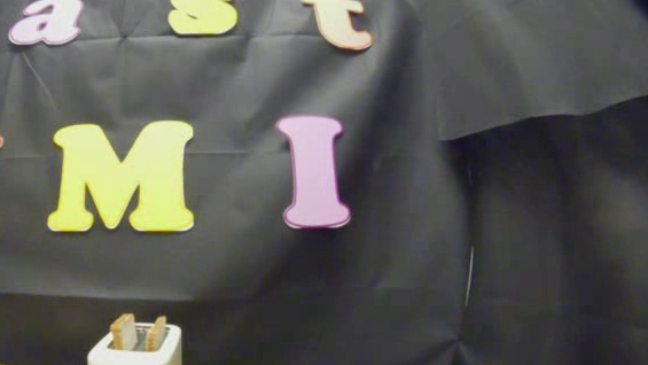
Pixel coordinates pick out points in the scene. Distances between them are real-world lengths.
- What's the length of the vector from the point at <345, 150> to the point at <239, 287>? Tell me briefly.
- 17.4 inches or so.
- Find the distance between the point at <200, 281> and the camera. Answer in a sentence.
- The camera is 29.2 inches from the point at <200, 281>.
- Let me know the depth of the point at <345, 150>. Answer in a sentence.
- The point at <345, 150> sits about 35.6 inches away.
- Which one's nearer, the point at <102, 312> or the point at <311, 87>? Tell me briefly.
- Should be the point at <102, 312>.
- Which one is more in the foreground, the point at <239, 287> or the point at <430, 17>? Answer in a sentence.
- That would be the point at <239, 287>.
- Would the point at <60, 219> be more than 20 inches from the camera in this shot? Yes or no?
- yes
